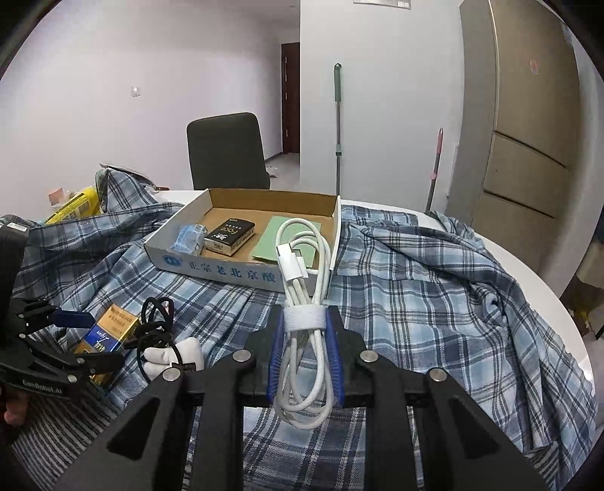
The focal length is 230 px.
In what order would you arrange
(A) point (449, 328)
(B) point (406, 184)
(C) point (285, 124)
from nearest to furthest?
(A) point (449, 328) < (B) point (406, 184) < (C) point (285, 124)

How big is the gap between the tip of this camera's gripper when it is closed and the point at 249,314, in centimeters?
11.2

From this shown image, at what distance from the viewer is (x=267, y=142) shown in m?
3.48

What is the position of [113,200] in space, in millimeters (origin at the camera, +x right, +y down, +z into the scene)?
(-322, -89, 297)

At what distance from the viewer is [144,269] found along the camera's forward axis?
10.90 inches

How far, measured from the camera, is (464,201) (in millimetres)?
910

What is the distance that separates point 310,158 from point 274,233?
120.5cm

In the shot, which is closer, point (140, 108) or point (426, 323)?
point (426, 323)

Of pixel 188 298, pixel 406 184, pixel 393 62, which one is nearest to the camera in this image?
pixel 188 298

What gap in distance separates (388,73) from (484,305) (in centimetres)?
129.2

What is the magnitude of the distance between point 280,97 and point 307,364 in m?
4.38

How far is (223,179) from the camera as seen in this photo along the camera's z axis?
1.08 meters

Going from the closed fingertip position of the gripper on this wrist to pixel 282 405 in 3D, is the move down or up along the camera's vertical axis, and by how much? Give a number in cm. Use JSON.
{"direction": "down", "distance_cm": 3.3}

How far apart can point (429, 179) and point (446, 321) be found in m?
1.25

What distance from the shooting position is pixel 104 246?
0.27m

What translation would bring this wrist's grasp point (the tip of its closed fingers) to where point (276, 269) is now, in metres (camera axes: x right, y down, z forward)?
(-0.025, -0.019, 0.098)

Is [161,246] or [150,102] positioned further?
[150,102]

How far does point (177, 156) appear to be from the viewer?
1846mm

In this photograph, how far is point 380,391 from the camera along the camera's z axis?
60 millimetres

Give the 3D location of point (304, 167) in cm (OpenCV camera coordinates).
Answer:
(2.1, -53.8, 140.1)

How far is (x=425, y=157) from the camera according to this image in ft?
3.67

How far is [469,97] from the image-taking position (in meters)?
0.73

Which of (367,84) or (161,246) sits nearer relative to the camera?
(161,246)

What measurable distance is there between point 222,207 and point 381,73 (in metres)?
1.19

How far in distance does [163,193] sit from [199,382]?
0.62 meters

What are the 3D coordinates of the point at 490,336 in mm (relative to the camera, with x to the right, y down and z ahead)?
(191, 85, 164)

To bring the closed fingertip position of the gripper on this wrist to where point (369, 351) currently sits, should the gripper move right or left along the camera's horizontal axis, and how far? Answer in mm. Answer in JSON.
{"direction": "right", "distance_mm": 25}
